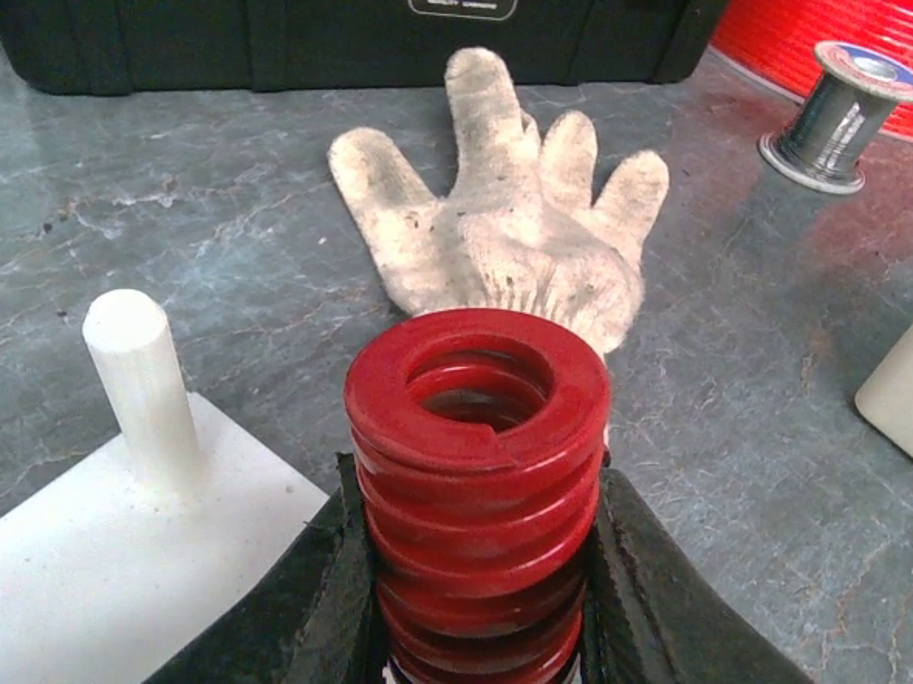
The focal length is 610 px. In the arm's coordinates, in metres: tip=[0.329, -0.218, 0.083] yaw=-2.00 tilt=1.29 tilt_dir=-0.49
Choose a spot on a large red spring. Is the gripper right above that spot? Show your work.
Large red spring: at (478, 406)
Where the gripper would land: (494, 531)
Offset right in the picture ≈ -0.005 m
Offset up in the picture ≈ 0.012 m
Picture right, in the arm's axes = (cos(yaw), sin(yaw)) = (cos(-2.00), sin(-2.00)) = (-0.416, -0.909)
Picture up, in the arm's axes = (-sin(yaw), cos(yaw)) = (0.909, -0.416)
Move = offset right · picture right + offset up · picture up = -0.005 · (-0.416, -0.909) + 0.012 · (0.909, -0.416) = (0.013, 0.000) m
Target = tip + move = (0.329, -0.218) + (0.013, 0.000) = (0.342, -0.218) m
Length of the move = √(0.013² + 0.000²) = 0.013 m
Lined up (within 0.02 m)? 0.013 < 0.02, so yes
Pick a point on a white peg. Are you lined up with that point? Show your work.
White peg: at (126, 327)
Where the gripper would land: (494, 531)
Offset right in the picture ≈ -0.075 m
Offset up in the picture ≈ 0.042 m
Picture right, in the arm's axes = (cos(yaw), sin(yaw)) = (cos(-2.00), sin(-2.00)) = (-0.416, -0.909)
Picture up, in the arm's axes = (-sin(yaw), cos(yaw)) = (0.909, -0.416)
Move = offset right · picture right + offset up · picture up = -0.075 · (-0.416, -0.909) + 0.042 · (0.909, -0.416) = (0.069, 0.051) m
Target = tip + move = (0.329, -0.218) + (0.069, 0.051) = (0.398, -0.167) m
Length of the move = √(0.069² + 0.051²) = 0.086 m
Lined up (within 0.02 m)? 0.086 ≥ 0.02, so no
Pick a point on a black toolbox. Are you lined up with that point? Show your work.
Black toolbox: at (307, 14)
Where the gripper would land: (494, 531)
Offset right in the picture ≈ -0.091 m
Offset up in the picture ≈ 0.268 m
Picture right, in the arm's axes = (cos(yaw), sin(yaw)) = (cos(-2.00), sin(-2.00)) = (-0.416, -0.909)
Picture up, in the arm's axes = (-sin(yaw), cos(yaw)) = (0.909, -0.416)
Move = offset right · picture right + offset up · picture up = -0.091 · (-0.416, -0.909) + 0.268 · (0.909, -0.416) = (0.281, -0.029) m
Target = tip + move = (0.329, -0.218) + (0.281, -0.029) = (0.610, -0.247) m
Length of the move = √(0.281² + (-0.029)²) = 0.282 m
Lined up (within 0.02 m)? 0.282 ≥ 0.02, so no
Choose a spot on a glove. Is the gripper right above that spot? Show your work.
Glove: at (517, 239)
Where the gripper would land: (494, 531)
Offset right in the picture ≈ 0.015 m
Offset up in the picture ≈ 0.136 m
Picture right, in the arm's axes = (cos(yaw), sin(yaw)) = (cos(-2.00), sin(-2.00)) = (-0.416, -0.909)
Picture up, in the arm's axes = (-sin(yaw), cos(yaw)) = (0.909, -0.416)
Move = offset right · picture right + offset up · picture up = 0.015 · (-0.416, -0.909) + 0.136 · (0.909, -0.416) = (0.117, -0.070) m
Target = tip + move = (0.329, -0.218) + (0.117, -0.070) = (0.446, -0.288) m
Length of the move = √(0.117² + (-0.070)²) = 0.136 m
Lined up (within 0.02 m)? 0.136 ≥ 0.02, so no
